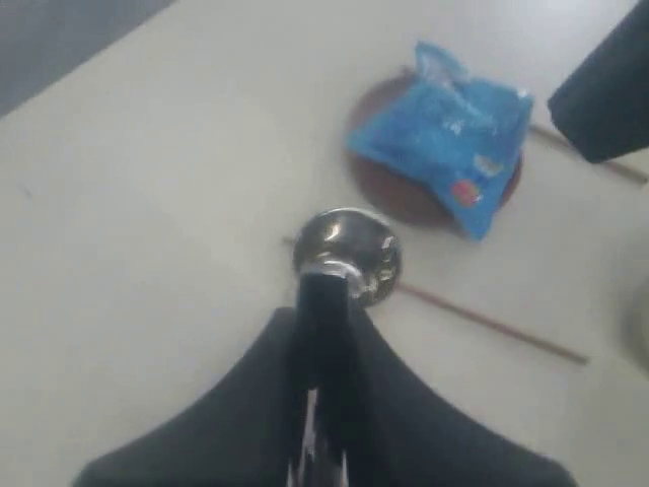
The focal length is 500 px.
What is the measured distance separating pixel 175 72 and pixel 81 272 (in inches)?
7.86

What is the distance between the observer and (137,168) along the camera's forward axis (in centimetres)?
40.5

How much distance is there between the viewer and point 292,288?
362 mm

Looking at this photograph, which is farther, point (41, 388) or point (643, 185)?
point (643, 185)

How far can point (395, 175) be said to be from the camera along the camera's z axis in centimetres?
39.7

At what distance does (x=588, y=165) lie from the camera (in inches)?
16.95

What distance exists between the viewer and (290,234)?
382mm

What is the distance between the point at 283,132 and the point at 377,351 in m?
0.352

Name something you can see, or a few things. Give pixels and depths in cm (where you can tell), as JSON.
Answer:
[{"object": "blue bag", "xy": [446, 133], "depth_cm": 36.9}, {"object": "steel cup", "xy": [347, 255]}]

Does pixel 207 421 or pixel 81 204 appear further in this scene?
pixel 81 204

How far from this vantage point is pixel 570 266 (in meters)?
0.386

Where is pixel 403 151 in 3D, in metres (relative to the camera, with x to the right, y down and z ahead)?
(0.060, -0.052, 0.372)

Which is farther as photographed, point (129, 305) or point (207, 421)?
point (129, 305)

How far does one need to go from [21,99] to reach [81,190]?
116 millimetres

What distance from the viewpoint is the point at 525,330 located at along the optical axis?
36.1 cm

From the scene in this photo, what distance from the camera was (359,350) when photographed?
0.093 metres

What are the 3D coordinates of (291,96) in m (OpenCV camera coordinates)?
(-0.028, -0.111, 0.446)

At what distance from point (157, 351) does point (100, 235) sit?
102 millimetres
